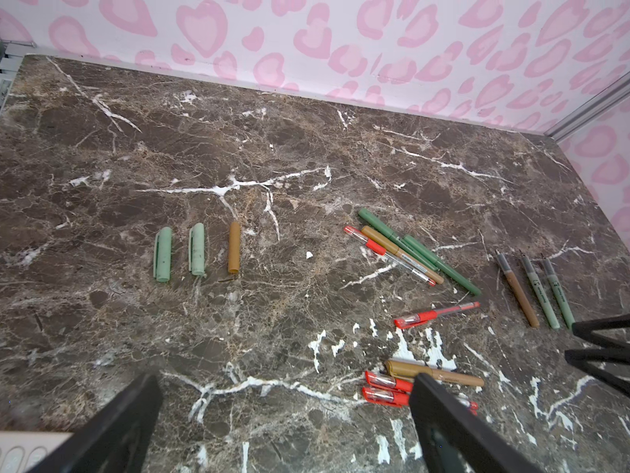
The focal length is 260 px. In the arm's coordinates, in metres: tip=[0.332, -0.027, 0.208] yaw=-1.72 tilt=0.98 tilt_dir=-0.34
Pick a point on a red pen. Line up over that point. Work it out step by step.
Red pen: at (411, 321)
Where the gripper would land: (229, 385)
Offset right in the image ≈ 0.226 m
Offset up in the image ≈ 0.068 m
Image right, in the arm's axes = (cos(yaw), sin(yaw)) = (cos(-1.72), sin(-1.72)) = (-0.149, -0.989)
Image up, in the arm's axes = (-sin(yaw), cos(yaw)) = (0.989, -0.149)
Move = offset right · image right + offset up · image up = 0.226 · (-0.149, -0.989) + 0.068 · (0.989, -0.149) = (0.034, -0.234) m
Goal = tip + move = (0.332, -0.027) + (0.034, -0.234) = (0.366, -0.261) m
Distance to move = √(0.034² + (-0.234)²) = 0.236 m
Lined up to begin with (within 0.02 m)? 0.236 ≥ 0.02, so no
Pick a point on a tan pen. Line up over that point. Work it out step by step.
Tan pen: at (369, 232)
Where the gripper would land: (229, 385)
Offset right in the image ≈ 0.181 m
Offset up in the image ≈ 0.182 m
Image right, in the arm's axes = (cos(yaw), sin(yaw)) = (cos(-1.72), sin(-1.72)) = (-0.149, -0.989)
Image up, in the arm's axes = (-sin(yaw), cos(yaw)) = (0.989, -0.149)
Move = offset right · image right + offset up · image up = 0.181 · (-0.149, -0.989) + 0.182 · (0.989, -0.149) = (0.153, -0.206) m
Goal = tip + move = (0.332, -0.027) + (0.153, -0.206) = (0.485, -0.233) m
Distance to move = √(0.153² + (-0.206)²) = 0.257 m
Lined up to begin with (within 0.02 m)? 0.257 ≥ 0.02, so no
